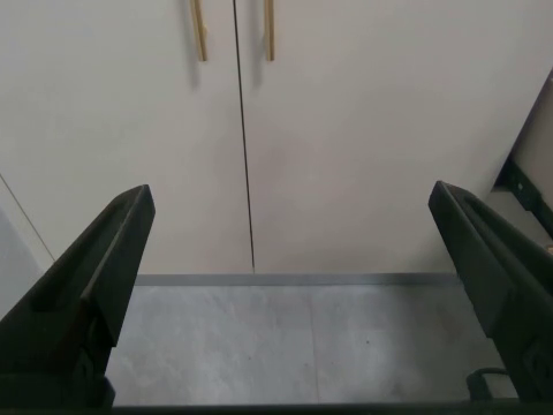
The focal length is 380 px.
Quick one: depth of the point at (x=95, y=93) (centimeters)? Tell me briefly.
From the lens, the point at (x=95, y=93) is about 50.2 centimeters away.
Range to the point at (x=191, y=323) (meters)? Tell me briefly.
The camera is separated from the point at (x=191, y=323) by 0.828 meters.
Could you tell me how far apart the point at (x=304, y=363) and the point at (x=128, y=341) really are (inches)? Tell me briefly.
Measured point to point, the point at (x=304, y=363) and the point at (x=128, y=341) are 14.8 inches apart.
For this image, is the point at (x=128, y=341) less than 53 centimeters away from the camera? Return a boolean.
false
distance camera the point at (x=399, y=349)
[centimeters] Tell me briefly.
The distance from the camera to the point at (x=399, y=349) is 78.0 centimeters.
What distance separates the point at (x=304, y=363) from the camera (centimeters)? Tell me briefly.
The distance between the lens and the point at (x=304, y=363) is 75.8 centimeters.
